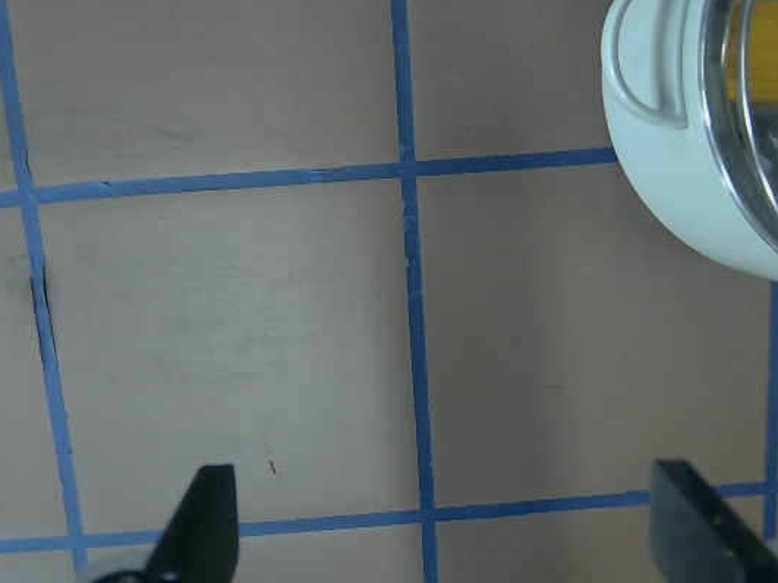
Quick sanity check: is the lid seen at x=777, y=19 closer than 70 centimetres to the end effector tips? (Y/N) Y
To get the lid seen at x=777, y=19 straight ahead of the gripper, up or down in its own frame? up
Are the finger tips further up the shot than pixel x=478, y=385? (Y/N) N
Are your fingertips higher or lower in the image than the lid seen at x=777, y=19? lower
